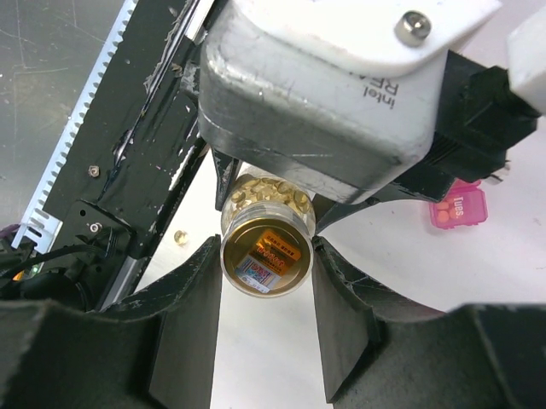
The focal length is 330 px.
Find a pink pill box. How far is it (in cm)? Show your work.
Location: (463, 208)
Edges: (429, 208), (484, 200)
Size in pixels = √((484 − 429)² + (208 − 200)²) = 56 px
Physical size ≈ 4.2 cm
Distance = focal length × physical size / size in pixels = 330 × 4.2 / 56 = 24.8 cm
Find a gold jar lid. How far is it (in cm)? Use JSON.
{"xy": [266, 253], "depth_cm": 13.8}
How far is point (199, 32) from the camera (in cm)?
30.5
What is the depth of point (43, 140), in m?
0.33
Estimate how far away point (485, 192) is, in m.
0.28
